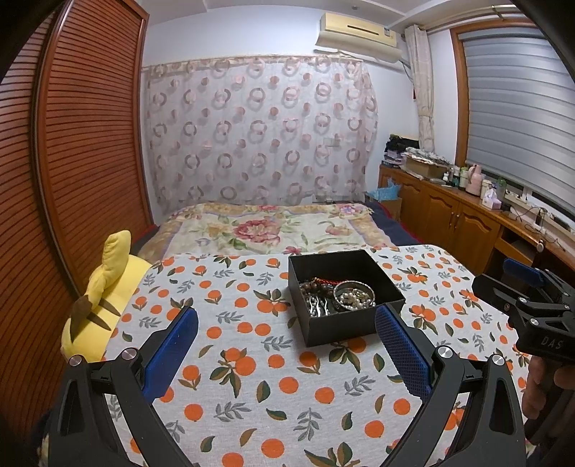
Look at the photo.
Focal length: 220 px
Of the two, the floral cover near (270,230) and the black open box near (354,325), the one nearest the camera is the black open box.
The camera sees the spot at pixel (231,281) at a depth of 14.4 in.
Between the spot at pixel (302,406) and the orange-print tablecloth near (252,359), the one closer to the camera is the spot at pixel (302,406).
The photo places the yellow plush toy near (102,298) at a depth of 15.6 in.
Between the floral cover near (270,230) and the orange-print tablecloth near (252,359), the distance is 39.2 in.
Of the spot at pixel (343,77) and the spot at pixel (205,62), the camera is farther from the spot at pixel (343,77).
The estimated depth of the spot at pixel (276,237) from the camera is 44.4 in.
